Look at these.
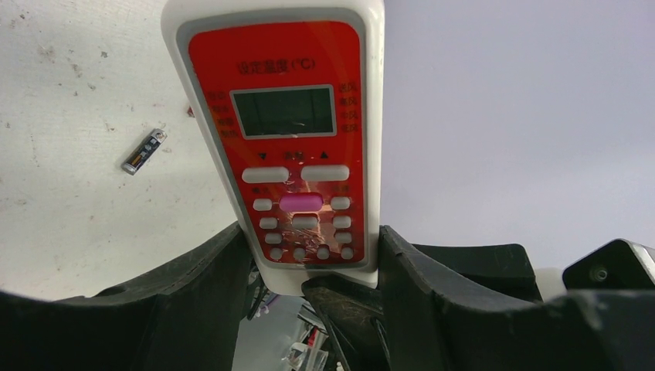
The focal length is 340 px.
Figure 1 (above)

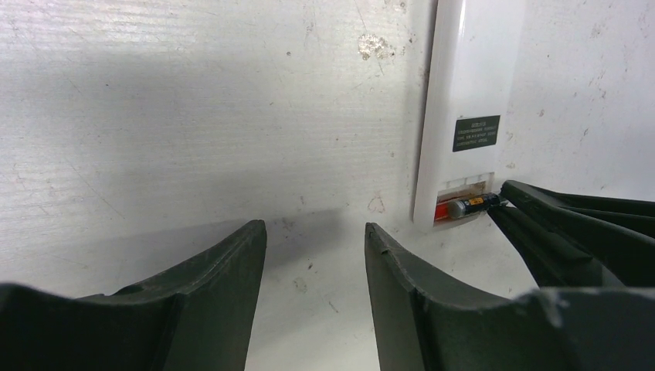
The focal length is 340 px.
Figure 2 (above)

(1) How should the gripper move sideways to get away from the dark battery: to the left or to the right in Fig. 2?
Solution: Left
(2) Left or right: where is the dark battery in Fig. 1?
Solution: Left
